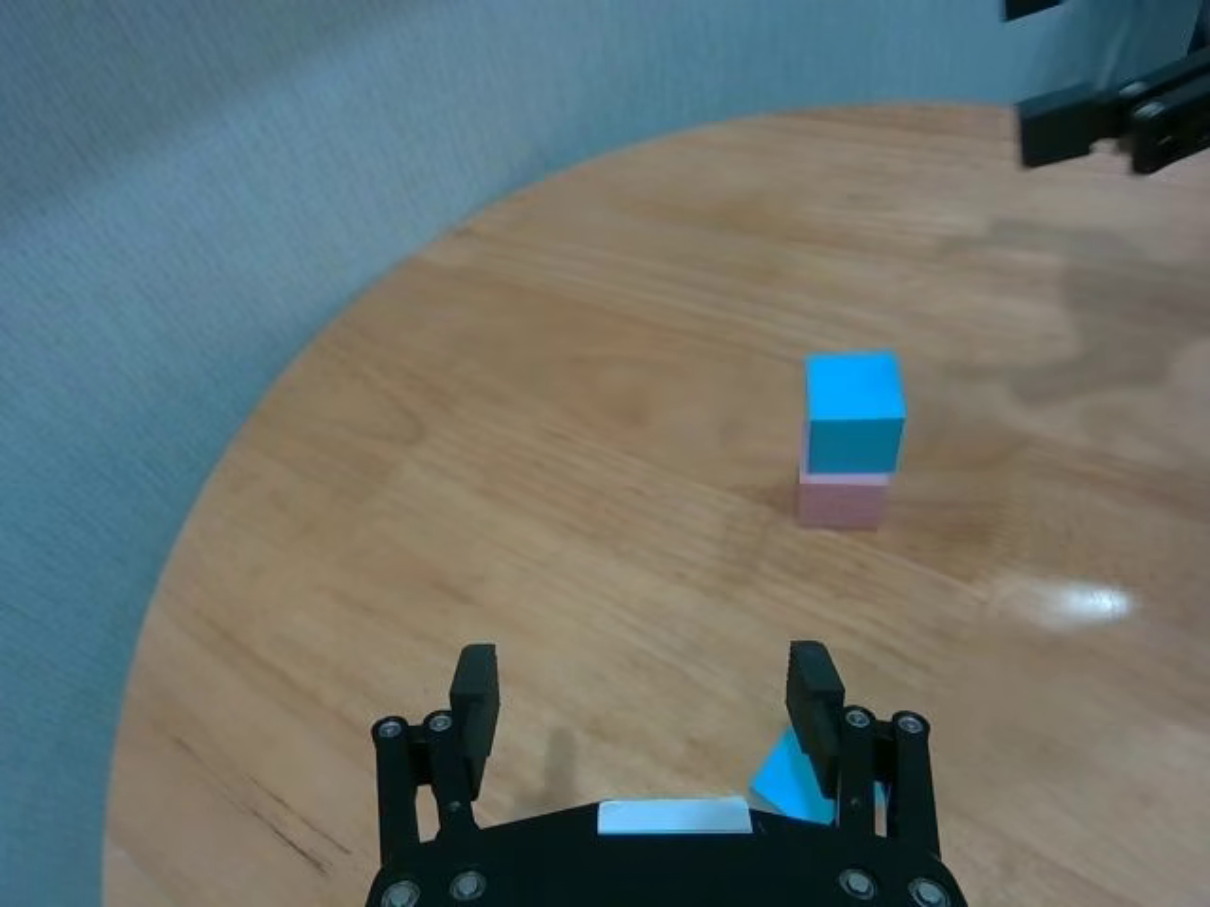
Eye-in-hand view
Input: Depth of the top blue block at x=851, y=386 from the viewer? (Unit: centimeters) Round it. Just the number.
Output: 25
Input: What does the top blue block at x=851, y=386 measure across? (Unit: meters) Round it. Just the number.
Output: 0.03
